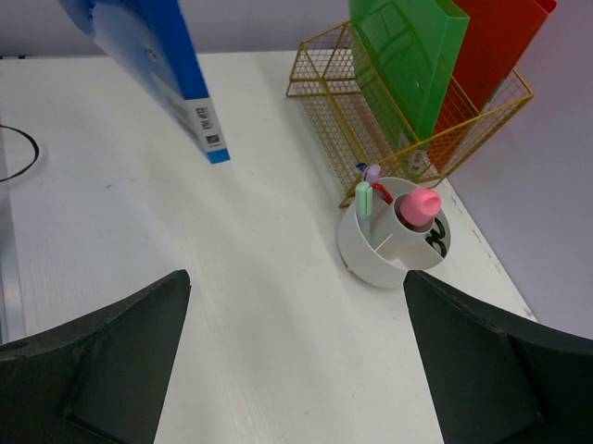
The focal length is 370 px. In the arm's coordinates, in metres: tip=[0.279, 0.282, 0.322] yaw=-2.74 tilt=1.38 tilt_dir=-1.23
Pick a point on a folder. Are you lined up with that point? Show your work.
Folder: pixel (503, 27)
Spot straight below the gripper: (218, 383)
Gap right in the picture ≈ 0.253 m
Gap up in the picture ≈ 0.341 m
Picture right, in the arm's axes = (cos(yaw), sin(yaw)) = (cos(-2.74), sin(-2.74)) = (-0.920, -0.391)
Picture up, in the arm's axes = (-sin(yaw), cos(yaw)) = (0.391, -0.920)
Move = gap right · picture right + gap up · picture up = 0.253 · (-0.920, -0.391) + 0.341 · (0.391, -0.920) = (-0.099, -0.413) m
New position = tip + move = (0.279, 0.282) + (-0.099, -0.413) = (0.180, -0.131) m
Length of the move = √((-0.099)² + (-0.413)²) = 0.425 m
Lined up (within 0.02 m)? 0.425 ≥ 0.02, so no
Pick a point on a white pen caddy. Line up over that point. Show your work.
White pen caddy: pixel (396, 250)
Spot straight below the gripper: (218, 383)
Gap right in the picture ≈ 0.213 m
Gap up in the picture ≈ 0.163 m
Picture right, in the arm's axes = (cos(yaw), sin(yaw)) = (cos(-2.74), sin(-2.74)) = (-0.920, -0.391)
Picture up, in the arm's axes = (-sin(yaw), cos(yaw)) = (0.391, -0.920)
Move = gap right · picture right + gap up · picture up = 0.213 · (-0.920, -0.391) + 0.163 · (0.391, -0.920) = (-0.132, -0.233) m
New position = tip + move = (0.279, 0.282) + (-0.132, -0.233) = (0.147, 0.049) m
Length of the move = √((-0.132)² + (-0.233)²) = 0.268 m
Lined up before moving (within 0.02 m)? 0.268 ≥ 0.02, so no
